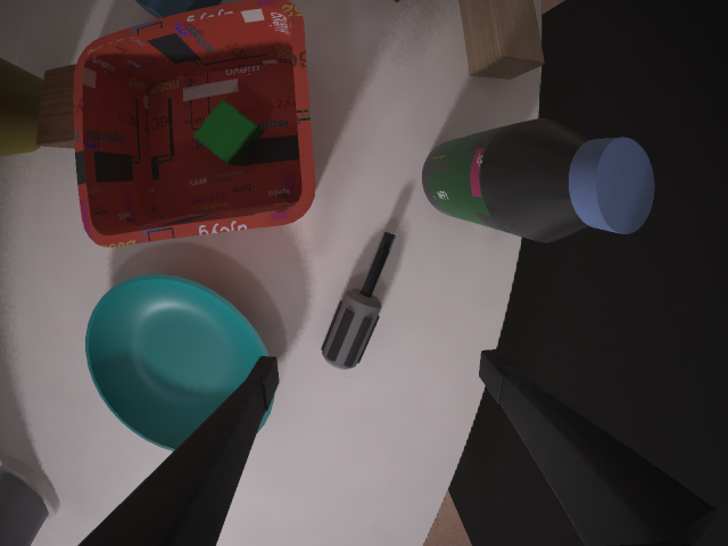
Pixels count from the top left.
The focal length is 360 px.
far object the bowl at (168, 355) vs the bin at (160, 113)	The bowl.
pixel (31, 137) camera range	0.154 m.
3D distance between the cube at (228, 133) and the bowl at (168, 355)	0.156 m.
distance from the screwdriver at (356, 315) to the block at (501, 38)	0.183 m.
depth reading for the screwdriver at (356, 315)	0.211 m.
Euclidean the bottle at (540, 181)–the bin at (160, 113)	0.212 m.
the block at (501, 38) camera depth	0.162 m.
the cube at (228, 133) distance from viewpoint	0.171 m.
